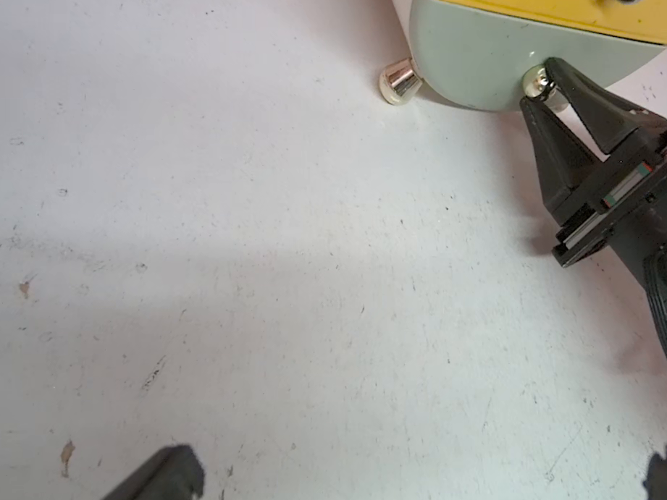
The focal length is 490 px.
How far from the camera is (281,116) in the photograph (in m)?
0.29

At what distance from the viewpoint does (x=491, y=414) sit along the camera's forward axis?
25.5 cm

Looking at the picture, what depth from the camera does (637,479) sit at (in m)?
0.27

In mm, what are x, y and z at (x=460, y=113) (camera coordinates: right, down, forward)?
(95, -95, 341)

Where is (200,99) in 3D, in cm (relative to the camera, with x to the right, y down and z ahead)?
(-7.0, -7.8, 27.4)

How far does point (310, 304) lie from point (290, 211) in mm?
48

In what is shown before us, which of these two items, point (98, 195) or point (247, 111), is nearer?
point (98, 195)

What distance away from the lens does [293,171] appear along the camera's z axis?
275 mm

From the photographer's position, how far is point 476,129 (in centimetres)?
34.0

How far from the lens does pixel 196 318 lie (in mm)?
231

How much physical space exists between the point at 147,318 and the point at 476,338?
6.48 inches

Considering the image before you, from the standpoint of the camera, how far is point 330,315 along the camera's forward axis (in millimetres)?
250

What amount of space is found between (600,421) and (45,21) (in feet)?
1.19

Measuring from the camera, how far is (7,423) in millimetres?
199

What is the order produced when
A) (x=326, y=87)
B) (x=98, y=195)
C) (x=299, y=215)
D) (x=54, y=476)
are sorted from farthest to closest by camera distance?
(x=326, y=87)
(x=299, y=215)
(x=98, y=195)
(x=54, y=476)

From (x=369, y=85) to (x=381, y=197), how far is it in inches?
3.20

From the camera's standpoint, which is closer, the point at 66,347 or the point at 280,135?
the point at 66,347

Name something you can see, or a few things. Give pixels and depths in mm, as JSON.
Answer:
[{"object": "grey-green bottom drawer", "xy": [483, 69], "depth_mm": 277}]
